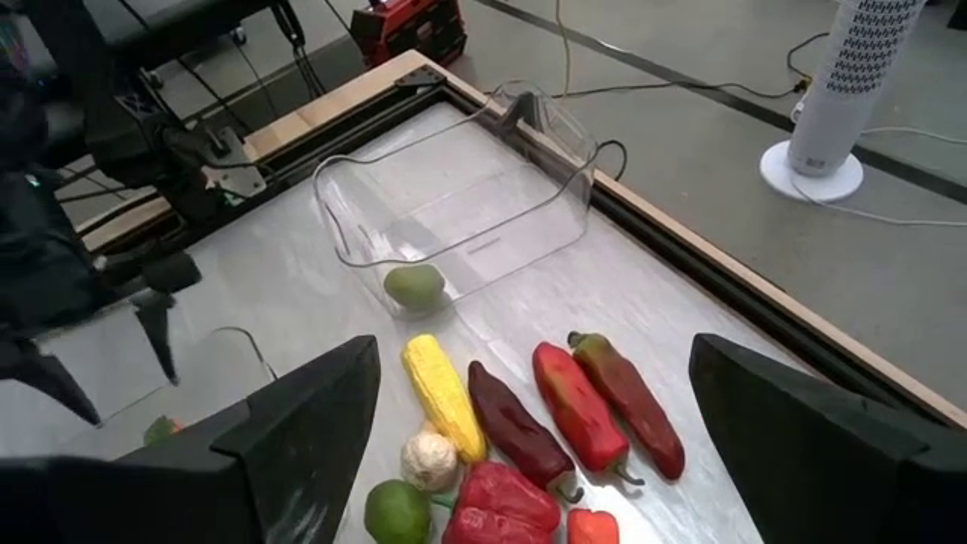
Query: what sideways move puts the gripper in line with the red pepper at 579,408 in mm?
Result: Right by 60 mm.
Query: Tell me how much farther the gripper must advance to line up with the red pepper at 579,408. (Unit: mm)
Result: About 226 mm.
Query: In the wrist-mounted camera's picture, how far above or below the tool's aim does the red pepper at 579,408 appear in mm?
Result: Down by 176 mm.
